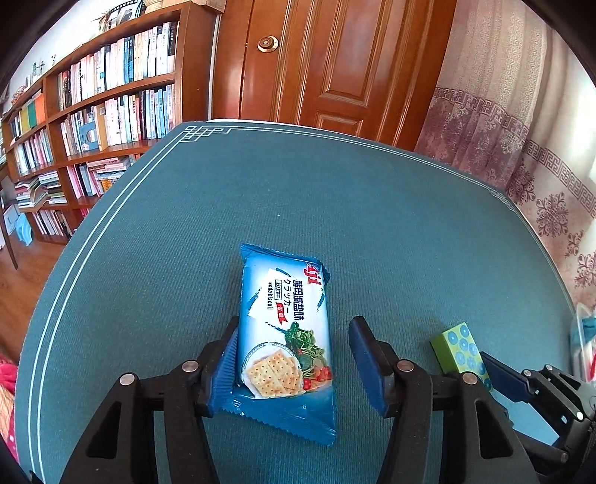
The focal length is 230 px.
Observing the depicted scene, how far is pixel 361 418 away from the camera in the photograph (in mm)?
100

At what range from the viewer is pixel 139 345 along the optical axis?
0.342 feet

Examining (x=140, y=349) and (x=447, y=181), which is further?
(x=447, y=181)

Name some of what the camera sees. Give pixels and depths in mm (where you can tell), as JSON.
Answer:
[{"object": "bookshelf", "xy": [93, 112]}, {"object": "blue soda-biscuit packet", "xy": [285, 335], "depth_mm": 105}, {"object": "wooden door", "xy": [335, 63]}]

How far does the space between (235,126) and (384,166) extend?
24.8 centimetres

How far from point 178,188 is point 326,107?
75.2 cm

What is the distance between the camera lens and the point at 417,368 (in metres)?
0.073

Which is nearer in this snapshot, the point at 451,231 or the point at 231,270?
the point at 231,270

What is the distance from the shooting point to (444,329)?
0.467 feet

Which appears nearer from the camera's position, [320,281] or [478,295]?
[320,281]

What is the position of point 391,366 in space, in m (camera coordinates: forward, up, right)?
(0.077, -0.040, 0.035)

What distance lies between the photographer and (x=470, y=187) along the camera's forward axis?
344mm

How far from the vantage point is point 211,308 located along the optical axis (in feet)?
0.426

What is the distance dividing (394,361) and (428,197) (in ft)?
0.867

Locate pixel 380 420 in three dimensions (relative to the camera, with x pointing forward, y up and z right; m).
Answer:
(0.099, -0.088, 0.044)

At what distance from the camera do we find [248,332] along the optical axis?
10.3 cm

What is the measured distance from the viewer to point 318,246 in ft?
0.576

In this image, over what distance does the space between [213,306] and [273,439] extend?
0.276ft
